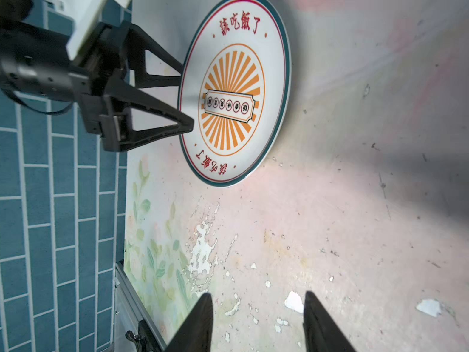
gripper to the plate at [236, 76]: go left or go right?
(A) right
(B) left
(B)
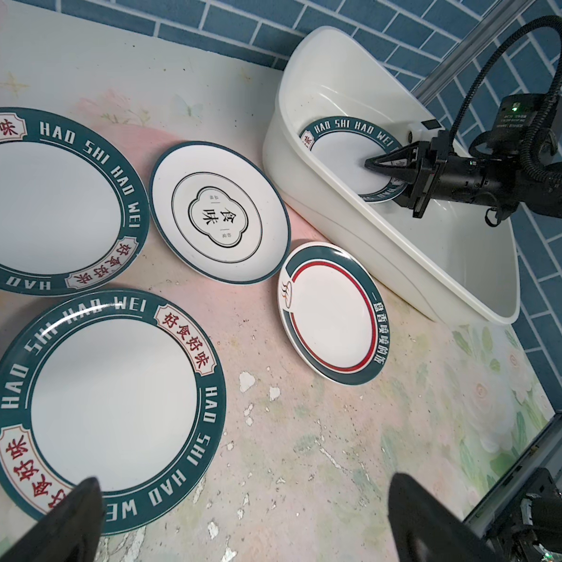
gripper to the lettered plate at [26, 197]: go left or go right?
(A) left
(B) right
(A)
